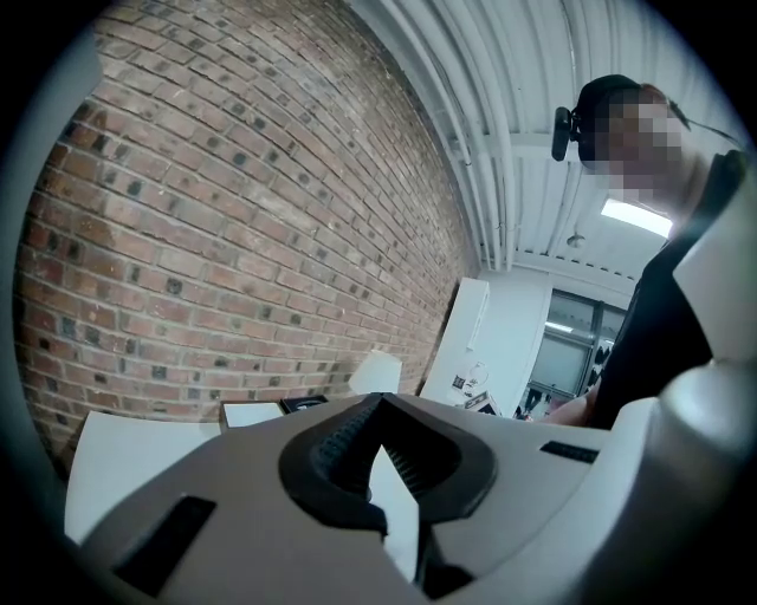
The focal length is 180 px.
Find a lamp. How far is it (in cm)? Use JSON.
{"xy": [380, 370], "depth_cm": 69.4}
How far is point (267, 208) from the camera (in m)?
0.415
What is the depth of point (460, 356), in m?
1.533
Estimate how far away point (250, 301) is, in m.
0.443
